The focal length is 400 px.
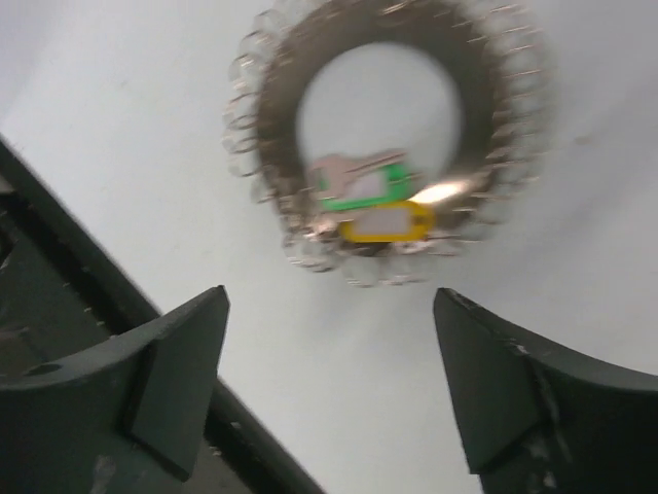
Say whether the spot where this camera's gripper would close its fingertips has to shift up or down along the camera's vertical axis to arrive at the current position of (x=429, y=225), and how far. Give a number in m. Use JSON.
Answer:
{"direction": "up", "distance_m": 0.029}

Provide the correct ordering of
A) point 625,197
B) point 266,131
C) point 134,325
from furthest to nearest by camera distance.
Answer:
point 134,325, point 266,131, point 625,197

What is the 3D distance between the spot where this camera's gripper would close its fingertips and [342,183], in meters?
0.092

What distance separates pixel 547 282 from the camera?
0.676 feet

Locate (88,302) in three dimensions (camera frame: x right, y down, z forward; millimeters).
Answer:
(-177, 38, 288)

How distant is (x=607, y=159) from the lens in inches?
7.53

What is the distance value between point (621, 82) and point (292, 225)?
0.178 meters

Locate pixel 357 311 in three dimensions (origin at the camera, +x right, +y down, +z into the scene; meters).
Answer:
(0.014, 0.036, 0.234)

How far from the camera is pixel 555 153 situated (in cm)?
19.6

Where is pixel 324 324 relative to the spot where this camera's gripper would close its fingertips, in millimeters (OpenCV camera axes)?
(-4, 28, 91)

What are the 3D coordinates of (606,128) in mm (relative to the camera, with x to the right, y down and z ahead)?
(130, -58, 190)

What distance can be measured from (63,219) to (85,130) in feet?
0.225

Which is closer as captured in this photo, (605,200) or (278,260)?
(605,200)

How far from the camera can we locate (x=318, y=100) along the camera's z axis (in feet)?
0.732

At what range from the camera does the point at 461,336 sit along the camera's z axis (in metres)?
0.120

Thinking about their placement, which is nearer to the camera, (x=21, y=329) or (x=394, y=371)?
(x=394, y=371)

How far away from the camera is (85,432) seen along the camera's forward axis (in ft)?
0.215

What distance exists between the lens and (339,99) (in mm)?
220

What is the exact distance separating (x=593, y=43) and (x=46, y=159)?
1.113 feet

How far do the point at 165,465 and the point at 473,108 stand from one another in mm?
196

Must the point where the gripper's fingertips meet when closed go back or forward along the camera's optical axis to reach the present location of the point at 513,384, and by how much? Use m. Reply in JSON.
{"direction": "back", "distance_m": 0.064}

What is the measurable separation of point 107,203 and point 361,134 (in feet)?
0.589

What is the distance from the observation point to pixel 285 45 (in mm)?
225

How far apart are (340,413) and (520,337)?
0.581ft

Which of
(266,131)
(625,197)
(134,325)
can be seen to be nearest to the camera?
(625,197)

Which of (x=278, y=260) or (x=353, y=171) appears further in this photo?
(x=278, y=260)

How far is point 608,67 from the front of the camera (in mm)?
186
